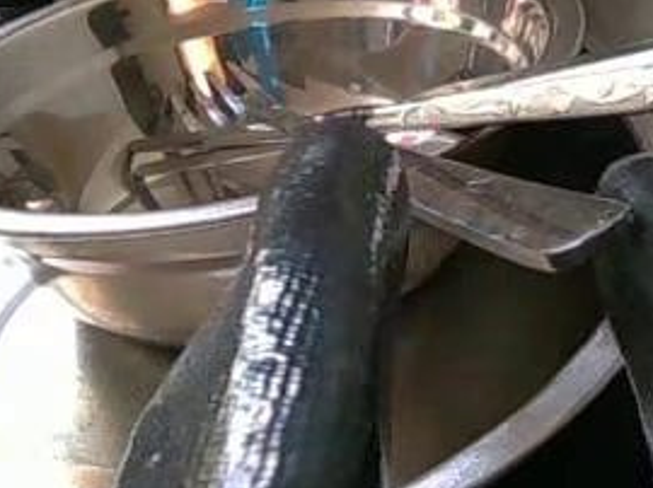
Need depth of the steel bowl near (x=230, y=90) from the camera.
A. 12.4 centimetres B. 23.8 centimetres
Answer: B.
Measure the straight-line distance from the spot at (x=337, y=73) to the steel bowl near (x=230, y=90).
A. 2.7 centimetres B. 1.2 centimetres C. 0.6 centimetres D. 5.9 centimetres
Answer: A.
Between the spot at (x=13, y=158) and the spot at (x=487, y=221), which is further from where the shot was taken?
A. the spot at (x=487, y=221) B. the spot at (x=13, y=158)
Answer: B.
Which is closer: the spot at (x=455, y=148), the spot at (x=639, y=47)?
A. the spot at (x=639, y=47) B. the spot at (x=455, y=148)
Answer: A.
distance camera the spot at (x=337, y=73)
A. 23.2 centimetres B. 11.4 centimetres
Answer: A.
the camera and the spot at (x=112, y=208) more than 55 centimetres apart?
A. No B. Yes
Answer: A.
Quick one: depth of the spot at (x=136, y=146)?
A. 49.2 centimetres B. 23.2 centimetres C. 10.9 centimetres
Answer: B.
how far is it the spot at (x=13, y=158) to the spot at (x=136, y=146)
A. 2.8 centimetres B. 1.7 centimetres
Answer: A.
